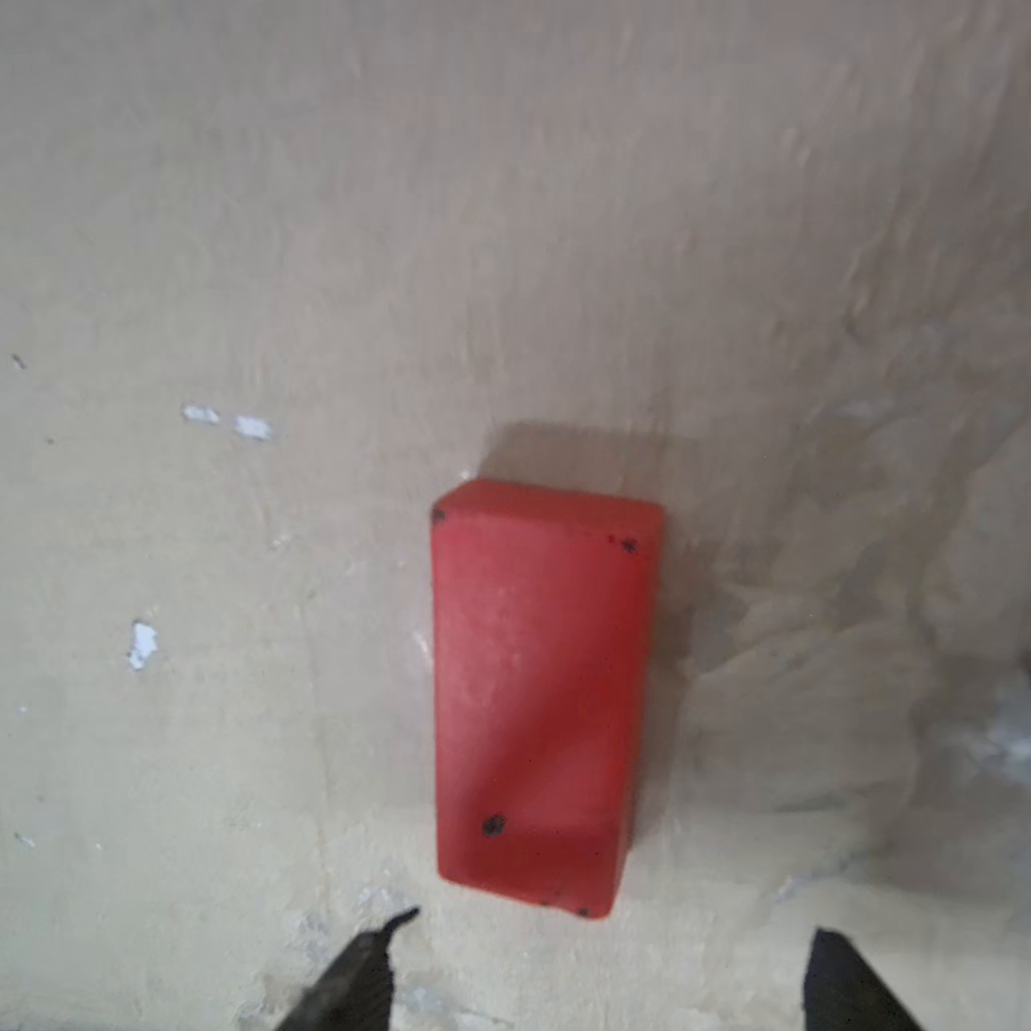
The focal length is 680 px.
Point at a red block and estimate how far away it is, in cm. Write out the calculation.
Location: (540, 689)
Edge pixels: (434, 687), (645, 710)
Span in the image = sqrt((645 - 434)^2 + (710 - 687)^2) = 212 px
True span: about 3.0 cm
Distance from the camera = focal length * true span / span in the image = 680 * 3.0 / 212 = 9.6 cm
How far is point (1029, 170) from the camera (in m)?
0.07
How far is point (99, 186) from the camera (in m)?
0.10
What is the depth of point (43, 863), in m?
0.16
